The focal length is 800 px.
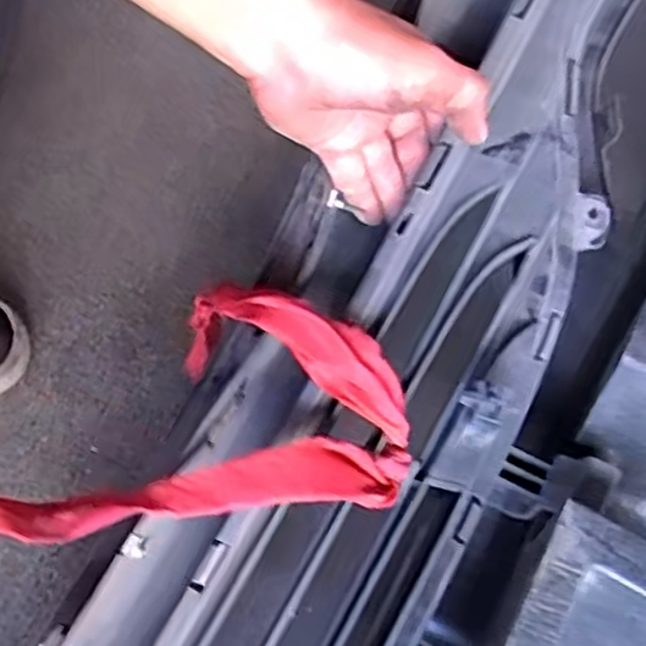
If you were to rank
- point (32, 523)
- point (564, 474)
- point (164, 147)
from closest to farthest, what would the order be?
1. point (32, 523)
2. point (564, 474)
3. point (164, 147)

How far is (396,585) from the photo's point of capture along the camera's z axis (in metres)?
0.44

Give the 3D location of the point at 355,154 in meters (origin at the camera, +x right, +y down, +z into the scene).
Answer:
(0.018, -0.095, 0.458)

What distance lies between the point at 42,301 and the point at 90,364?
0.08m

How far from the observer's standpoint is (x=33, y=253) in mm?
672

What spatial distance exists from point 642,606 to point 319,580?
0.22 m

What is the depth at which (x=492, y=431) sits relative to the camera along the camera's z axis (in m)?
0.42

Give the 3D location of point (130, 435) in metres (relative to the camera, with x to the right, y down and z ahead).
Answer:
(-0.143, 0.084, 0.583)

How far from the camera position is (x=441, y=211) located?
46.5 cm

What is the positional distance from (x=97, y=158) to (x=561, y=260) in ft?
1.50

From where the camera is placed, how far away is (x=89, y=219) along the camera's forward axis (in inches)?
27.43

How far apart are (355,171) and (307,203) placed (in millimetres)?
59

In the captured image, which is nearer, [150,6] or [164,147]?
[150,6]

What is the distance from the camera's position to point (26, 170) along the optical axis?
2.339ft

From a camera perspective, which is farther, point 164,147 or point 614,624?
point 164,147

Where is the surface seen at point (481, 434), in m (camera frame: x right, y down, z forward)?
(0.083, 0.059, 0.425)

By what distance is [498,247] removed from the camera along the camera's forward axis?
468mm

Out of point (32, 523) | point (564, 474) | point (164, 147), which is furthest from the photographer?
point (164, 147)

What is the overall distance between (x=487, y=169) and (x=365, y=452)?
0.581 feet

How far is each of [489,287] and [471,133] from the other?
139 millimetres

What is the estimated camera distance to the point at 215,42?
15.54 inches

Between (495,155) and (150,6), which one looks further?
(495,155)

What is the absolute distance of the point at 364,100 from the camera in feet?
1.30
